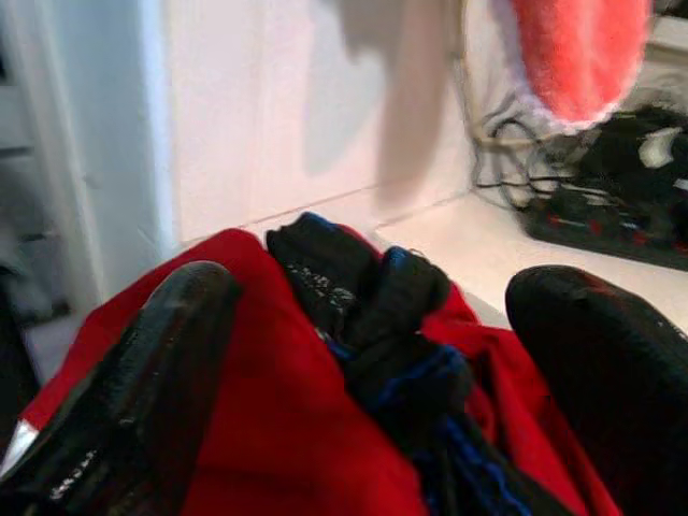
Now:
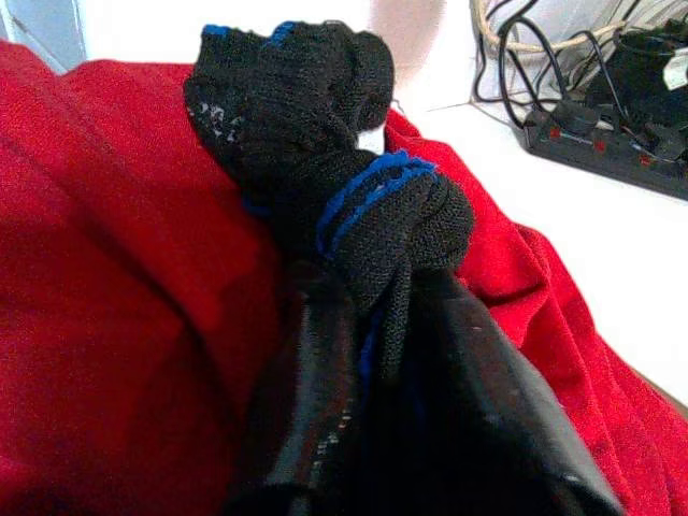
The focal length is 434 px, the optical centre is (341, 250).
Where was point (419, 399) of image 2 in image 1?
out of view
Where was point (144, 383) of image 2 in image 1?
out of view
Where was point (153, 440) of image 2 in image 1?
out of view
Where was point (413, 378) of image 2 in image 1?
out of view
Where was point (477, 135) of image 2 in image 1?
[483, 225]
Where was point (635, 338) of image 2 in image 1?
hidden
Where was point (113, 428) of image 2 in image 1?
out of view
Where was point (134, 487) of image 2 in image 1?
out of view
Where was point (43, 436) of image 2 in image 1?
out of view
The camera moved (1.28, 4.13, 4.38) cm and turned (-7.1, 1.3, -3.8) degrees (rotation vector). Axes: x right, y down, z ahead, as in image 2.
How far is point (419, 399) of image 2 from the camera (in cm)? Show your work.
Same point in image 1: out of view, so can't triangulate
Depth ≈ 6.7 cm
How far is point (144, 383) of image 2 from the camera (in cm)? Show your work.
Same point in image 1: out of view, so can't triangulate
Depth ≈ 7.9 cm
